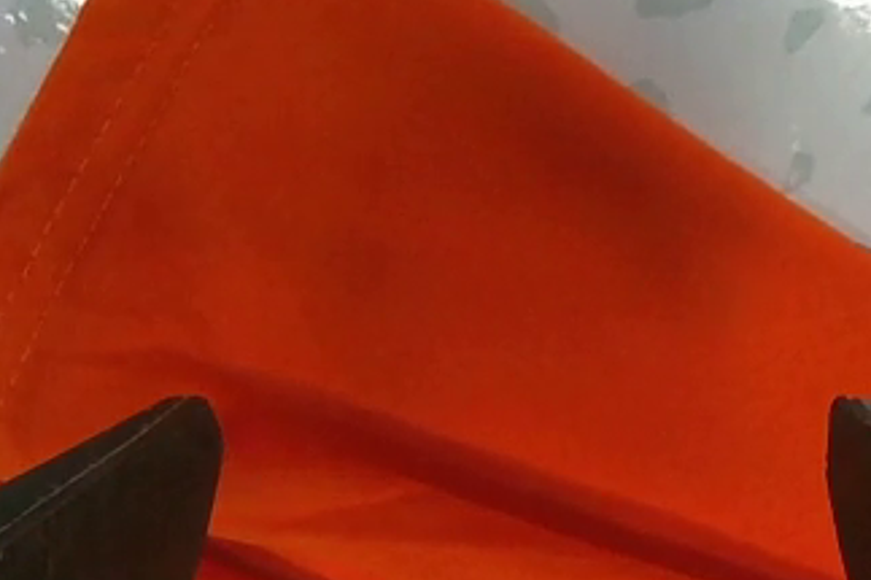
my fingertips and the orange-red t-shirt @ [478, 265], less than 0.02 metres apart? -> nope
